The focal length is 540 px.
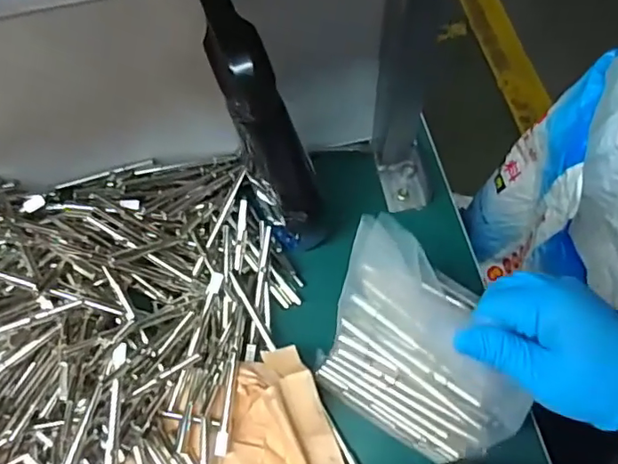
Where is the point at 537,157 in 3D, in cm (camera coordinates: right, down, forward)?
(32.7, -10.7, 76.1)

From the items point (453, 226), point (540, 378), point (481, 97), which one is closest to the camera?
point (540, 378)

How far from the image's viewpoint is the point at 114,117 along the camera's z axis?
49.3 centimetres

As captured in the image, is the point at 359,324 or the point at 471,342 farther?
the point at 359,324

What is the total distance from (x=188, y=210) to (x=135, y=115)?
10.5 cm

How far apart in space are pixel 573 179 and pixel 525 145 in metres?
0.200

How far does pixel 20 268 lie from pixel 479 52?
4.393ft

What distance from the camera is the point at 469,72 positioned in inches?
57.47

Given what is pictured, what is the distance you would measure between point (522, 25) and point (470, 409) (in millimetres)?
2432

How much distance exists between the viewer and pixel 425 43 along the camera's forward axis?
1500mm

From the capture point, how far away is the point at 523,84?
4.710ft

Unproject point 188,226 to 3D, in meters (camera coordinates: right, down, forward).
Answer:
(-0.101, -0.005, 0.466)

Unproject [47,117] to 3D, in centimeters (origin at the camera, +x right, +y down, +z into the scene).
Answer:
(-22.3, -9.8, 47.3)

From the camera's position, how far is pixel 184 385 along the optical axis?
44.0 centimetres

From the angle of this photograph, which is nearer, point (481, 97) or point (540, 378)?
point (540, 378)

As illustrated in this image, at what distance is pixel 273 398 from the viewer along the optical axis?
41.1cm

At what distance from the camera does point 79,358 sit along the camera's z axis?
16.62 inches

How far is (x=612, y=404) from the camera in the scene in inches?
10.38

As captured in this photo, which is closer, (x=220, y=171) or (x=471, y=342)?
(x=471, y=342)

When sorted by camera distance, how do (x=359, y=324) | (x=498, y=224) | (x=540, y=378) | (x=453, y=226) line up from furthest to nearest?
(x=498, y=224)
(x=453, y=226)
(x=359, y=324)
(x=540, y=378)

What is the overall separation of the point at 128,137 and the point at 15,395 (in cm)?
23.1

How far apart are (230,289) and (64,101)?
0.709 ft

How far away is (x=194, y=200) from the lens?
478 mm
